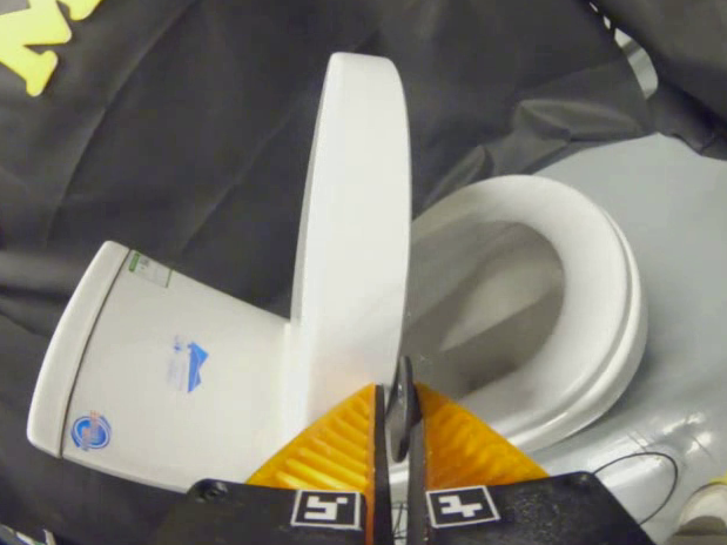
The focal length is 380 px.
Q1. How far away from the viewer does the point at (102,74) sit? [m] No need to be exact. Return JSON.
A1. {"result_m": 0.62}

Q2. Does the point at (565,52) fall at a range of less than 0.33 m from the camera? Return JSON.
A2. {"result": false}

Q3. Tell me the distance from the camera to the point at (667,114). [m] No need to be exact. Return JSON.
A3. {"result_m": 0.56}

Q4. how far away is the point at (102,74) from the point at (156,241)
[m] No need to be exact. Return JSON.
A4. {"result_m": 0.58}

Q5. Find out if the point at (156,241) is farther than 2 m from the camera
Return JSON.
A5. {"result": false}

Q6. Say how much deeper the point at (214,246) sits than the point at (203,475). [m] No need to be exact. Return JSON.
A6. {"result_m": 0.73}

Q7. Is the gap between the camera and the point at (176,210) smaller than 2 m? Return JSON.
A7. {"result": true}

